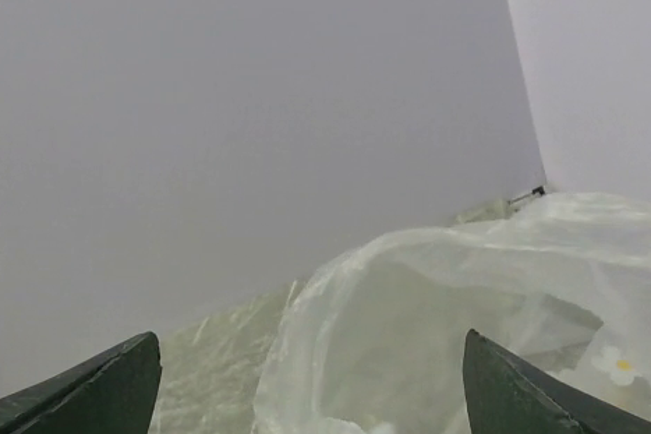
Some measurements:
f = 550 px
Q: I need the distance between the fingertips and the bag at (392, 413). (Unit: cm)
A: 43.1 cm
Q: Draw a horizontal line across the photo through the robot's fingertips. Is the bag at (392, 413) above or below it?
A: below
